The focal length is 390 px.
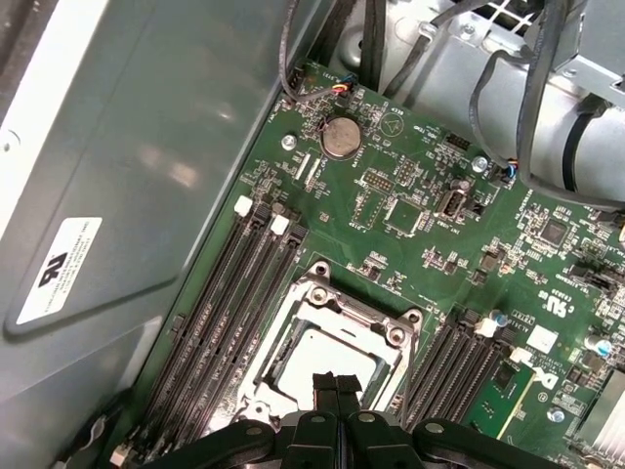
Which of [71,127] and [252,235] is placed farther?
[252,235]

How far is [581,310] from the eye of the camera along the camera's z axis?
203mm

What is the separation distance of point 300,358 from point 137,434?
102mm

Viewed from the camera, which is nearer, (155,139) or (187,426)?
(155,139)

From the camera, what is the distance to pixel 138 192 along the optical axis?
121 millimetres

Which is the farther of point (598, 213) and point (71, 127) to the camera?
point (598, 213)

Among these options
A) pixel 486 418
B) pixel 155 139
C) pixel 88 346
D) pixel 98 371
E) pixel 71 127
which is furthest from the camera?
pixel 486 418

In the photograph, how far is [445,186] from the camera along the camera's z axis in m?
0.20

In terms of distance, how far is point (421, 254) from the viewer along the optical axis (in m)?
0.20

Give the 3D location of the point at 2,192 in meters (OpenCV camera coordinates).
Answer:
(-0.049, -0.007, 0.061)

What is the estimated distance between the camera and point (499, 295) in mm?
205

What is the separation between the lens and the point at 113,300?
0.466 feet

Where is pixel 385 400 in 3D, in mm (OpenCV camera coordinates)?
(39, 86, 207)

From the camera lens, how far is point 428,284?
8.11 inches

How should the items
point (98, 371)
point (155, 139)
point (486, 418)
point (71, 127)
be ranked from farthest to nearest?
point (486, 418) > point (98, 371) > point (155, 139) > point (71, 127)

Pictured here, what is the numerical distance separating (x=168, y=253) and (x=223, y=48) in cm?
9.2

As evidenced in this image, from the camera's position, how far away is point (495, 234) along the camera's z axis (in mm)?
203

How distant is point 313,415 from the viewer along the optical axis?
0.11 metres

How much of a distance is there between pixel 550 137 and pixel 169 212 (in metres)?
0.20

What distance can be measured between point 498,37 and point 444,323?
0.520 ft

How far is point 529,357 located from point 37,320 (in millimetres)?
202

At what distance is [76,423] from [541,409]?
237 mm

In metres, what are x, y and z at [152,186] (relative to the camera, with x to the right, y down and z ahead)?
(-0.053, -0.018, 0.128)
